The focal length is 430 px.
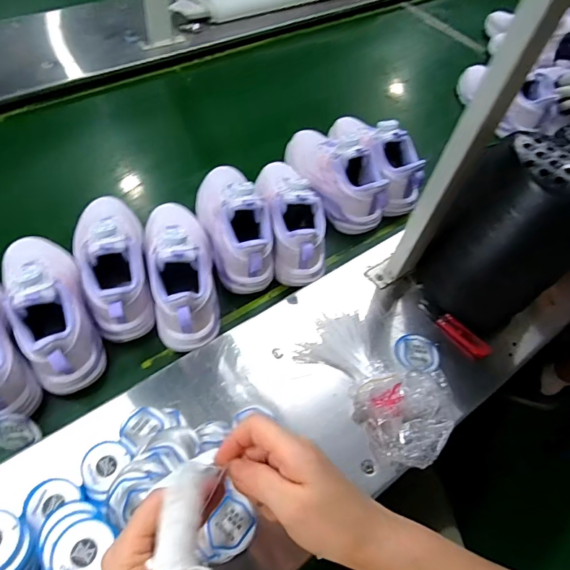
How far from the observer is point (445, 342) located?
556 mm

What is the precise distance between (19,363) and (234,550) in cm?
28.4

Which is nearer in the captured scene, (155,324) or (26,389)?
(26,389)

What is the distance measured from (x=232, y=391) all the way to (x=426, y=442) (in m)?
0.209

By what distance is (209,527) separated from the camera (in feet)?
1.257

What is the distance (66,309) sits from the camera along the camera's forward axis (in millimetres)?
448

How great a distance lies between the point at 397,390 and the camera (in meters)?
0.467

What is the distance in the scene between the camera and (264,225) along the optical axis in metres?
0.555

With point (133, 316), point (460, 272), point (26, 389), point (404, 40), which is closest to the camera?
point (26, 389)

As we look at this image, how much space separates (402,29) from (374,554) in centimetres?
118.2

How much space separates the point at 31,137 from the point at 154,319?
1.467ft

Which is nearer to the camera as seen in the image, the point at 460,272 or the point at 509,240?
the point at 509,240

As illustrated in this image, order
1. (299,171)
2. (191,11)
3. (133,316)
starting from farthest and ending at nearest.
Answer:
(191,11)
(299,171)
(133,316)

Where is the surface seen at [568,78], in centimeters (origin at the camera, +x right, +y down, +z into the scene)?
(51.2, -37.3, 81.4)

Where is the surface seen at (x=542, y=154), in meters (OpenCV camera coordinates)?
(0.268, -0.136, 0.467)

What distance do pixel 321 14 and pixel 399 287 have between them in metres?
0.803

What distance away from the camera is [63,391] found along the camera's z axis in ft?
1.492

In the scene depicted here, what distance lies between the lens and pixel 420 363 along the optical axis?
1.703 ft

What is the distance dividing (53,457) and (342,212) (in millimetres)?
474

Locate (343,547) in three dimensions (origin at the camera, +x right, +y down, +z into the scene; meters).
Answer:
(0.035, 0.159, 0.261)

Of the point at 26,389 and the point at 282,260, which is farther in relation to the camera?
the point at 282,260

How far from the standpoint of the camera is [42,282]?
0.442 m

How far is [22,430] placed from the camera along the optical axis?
0.425 m
